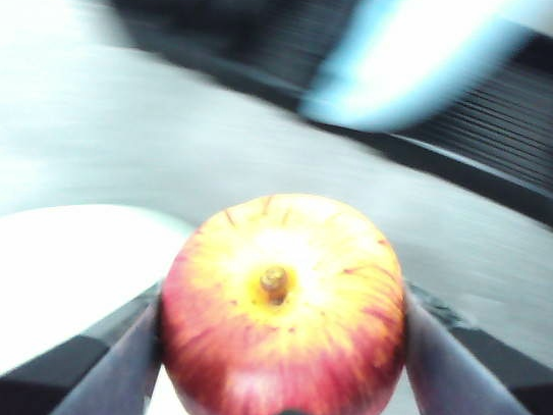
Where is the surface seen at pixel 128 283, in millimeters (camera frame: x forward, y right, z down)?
(248, -79, 41)

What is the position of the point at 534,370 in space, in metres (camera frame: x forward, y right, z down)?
(0.085, 0.048, 0.030)

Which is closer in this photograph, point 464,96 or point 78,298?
point 78,298

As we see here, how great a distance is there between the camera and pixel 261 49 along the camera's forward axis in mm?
295

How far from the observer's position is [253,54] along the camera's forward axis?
11.54 inches

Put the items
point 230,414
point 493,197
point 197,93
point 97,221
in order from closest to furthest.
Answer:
1. point 230,414
2. point 493,197
3. point 97,221
4. point 197,93

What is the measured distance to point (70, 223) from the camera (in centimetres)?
26.6

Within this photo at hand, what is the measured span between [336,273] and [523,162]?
19.0cm

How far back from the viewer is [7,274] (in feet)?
0.840

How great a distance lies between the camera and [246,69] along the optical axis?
0.283 meters

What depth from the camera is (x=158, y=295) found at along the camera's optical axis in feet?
0.385

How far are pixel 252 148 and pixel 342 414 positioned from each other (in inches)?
7.90

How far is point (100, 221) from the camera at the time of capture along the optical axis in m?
0.265

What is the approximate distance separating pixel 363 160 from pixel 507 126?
83 mm

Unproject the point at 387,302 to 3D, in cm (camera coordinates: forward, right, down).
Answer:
(10.3, 2.5, 2.1)

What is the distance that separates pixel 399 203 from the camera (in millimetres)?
247

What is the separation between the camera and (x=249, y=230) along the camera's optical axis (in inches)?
4.48

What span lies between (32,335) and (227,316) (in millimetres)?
187

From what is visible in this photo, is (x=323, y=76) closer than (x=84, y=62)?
Yes

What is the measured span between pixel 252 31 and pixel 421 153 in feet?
0.453

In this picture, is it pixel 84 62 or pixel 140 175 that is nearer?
pixel 140 175

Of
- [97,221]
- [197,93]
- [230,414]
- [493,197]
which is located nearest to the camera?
[230,414]

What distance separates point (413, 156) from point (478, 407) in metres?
0.181
